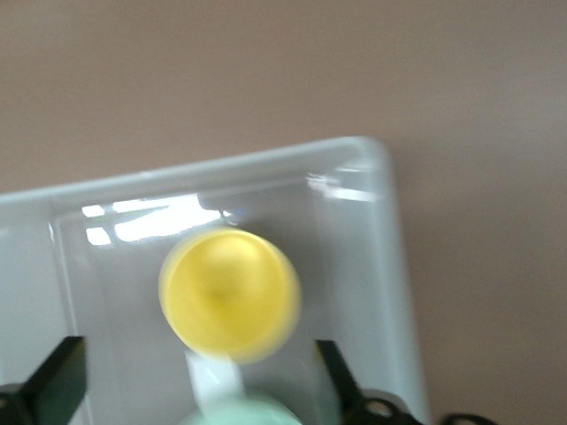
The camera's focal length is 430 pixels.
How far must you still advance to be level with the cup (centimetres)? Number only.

12

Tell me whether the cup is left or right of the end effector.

right

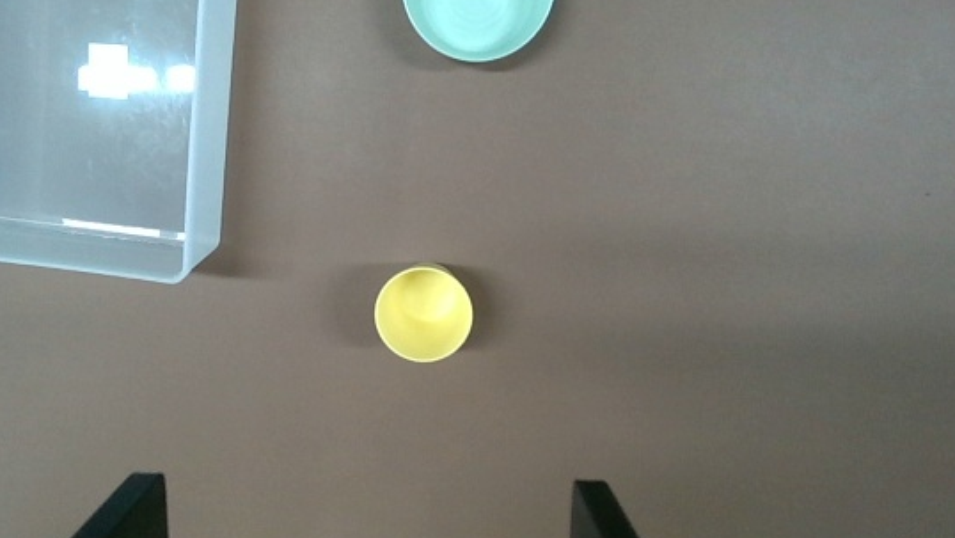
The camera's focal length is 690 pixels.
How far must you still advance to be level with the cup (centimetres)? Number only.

45

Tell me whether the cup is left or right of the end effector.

right

